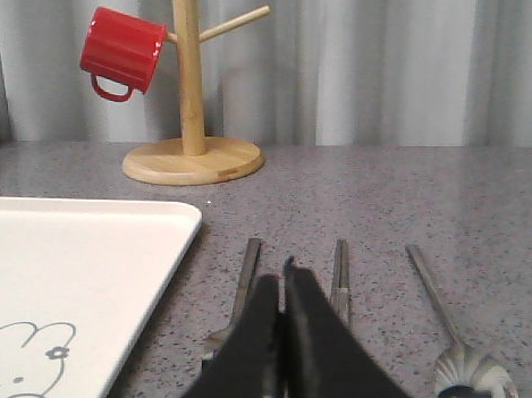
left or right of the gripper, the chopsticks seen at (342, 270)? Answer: right
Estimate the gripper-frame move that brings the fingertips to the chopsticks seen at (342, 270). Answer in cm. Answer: 4.0 right, then 13.0 down, then 22.8 forward
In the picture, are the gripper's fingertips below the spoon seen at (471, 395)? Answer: no
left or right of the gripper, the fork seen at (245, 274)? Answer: left
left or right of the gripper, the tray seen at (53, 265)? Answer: left
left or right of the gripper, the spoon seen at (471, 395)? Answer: right
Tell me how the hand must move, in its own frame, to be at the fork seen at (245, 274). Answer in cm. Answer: 2.4 left, then 13.0 down, then 22.1 forward
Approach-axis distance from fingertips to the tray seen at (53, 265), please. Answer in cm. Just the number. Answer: 23.4
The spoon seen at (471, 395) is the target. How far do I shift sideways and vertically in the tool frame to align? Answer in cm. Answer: 8.5 right, then 11.7 down
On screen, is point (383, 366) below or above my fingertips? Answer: below
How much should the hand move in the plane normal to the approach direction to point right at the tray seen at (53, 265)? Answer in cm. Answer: 15.6 left, then 13.1 down
